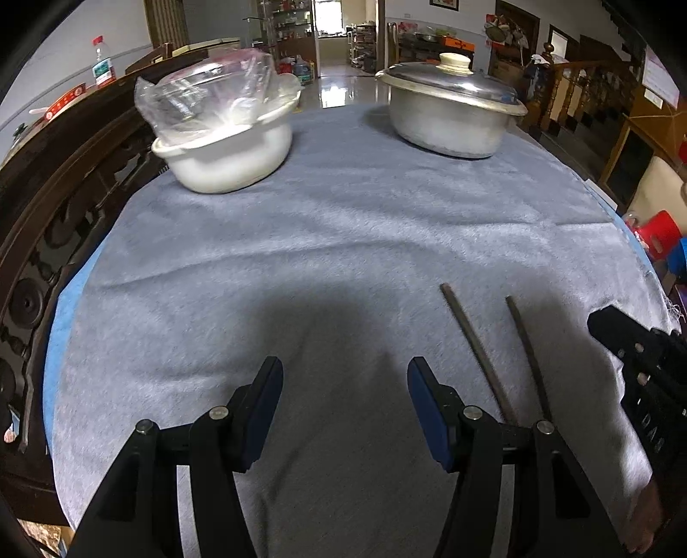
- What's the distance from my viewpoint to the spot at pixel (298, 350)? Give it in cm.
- Approx. 16.3 centimetres.
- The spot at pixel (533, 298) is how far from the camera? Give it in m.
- Approx. 0.175 metres.
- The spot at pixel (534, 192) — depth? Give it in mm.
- Approx. 257 millimetres.
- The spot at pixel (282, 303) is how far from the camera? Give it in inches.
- Approx. 7.2 inches.
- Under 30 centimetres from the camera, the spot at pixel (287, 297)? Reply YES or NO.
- YES.
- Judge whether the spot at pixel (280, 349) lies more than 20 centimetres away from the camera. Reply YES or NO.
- NO.
